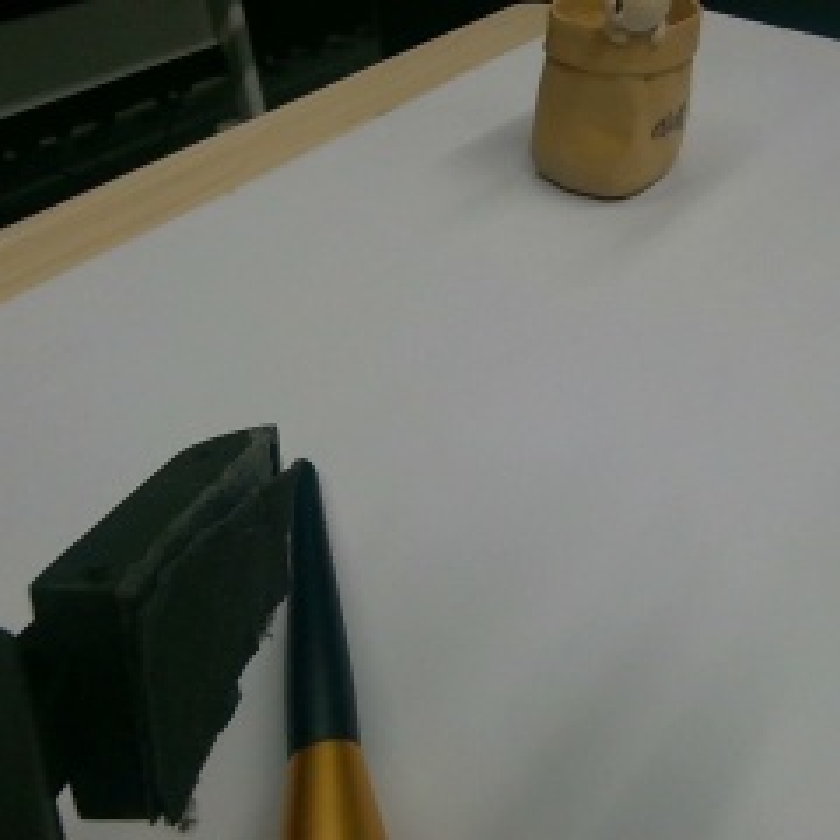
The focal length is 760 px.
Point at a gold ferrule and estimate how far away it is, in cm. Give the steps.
Position in the image: (334, 775)
Edges: (288, 789), (369, 789)
Apparent span = 369 − 288 = 81 px
Real span ≈ 1.8 cm
Depth = focal length × real span ÷ apparent span = 760 × 1.8 ÷ 81 = 16.9 cm
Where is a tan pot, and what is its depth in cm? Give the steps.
Position in the image: (614, 85)
Edges: (540, 83), (689, 104)
Apparent span = √((689 − 540)² + (104 − 83)²) = 150 px
Real span ≈ 7.2 cm
Depth = focal length × real span ÷ apparent span = 760 × 7.2 ÷ 150 = 36.5 cm
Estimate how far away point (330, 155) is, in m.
0.403
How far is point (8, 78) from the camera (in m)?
1.429
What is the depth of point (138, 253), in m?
0.337
